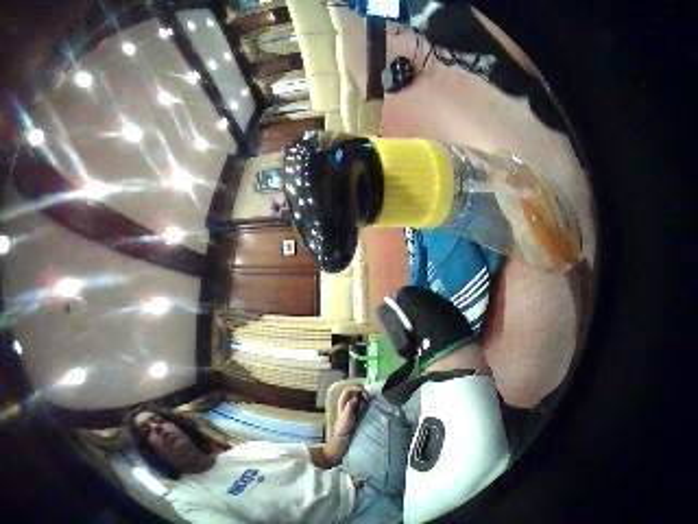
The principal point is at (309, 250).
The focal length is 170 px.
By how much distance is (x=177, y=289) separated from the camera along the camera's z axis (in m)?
2.986

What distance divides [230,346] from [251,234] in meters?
2.666

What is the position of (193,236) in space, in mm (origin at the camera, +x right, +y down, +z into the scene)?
(-2649, -312, 3362)

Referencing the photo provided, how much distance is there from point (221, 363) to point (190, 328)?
1087mm

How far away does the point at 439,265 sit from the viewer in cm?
20.9

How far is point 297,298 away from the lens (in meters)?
3.404

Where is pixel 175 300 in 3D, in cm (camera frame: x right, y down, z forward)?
(-284.9, 106.1, 290.5)

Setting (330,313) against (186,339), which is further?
(186,339)

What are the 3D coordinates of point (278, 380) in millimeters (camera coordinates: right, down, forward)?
(-658, 2752, 2950)

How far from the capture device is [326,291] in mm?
1911

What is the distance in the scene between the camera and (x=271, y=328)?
327.8 cm

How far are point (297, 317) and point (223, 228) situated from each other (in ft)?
9.471

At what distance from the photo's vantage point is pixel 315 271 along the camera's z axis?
3.495 metres

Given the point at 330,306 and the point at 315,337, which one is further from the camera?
the point at 315,337

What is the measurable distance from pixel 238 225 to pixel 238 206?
0.500 metres

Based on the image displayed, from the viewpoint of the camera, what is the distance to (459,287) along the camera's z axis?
0.171 meters

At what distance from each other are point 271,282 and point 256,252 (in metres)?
0.802

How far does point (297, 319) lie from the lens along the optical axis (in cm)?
325.0

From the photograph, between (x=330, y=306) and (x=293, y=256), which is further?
(x=293, y=256)

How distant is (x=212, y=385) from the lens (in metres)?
3.051

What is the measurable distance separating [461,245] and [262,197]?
3990 mm
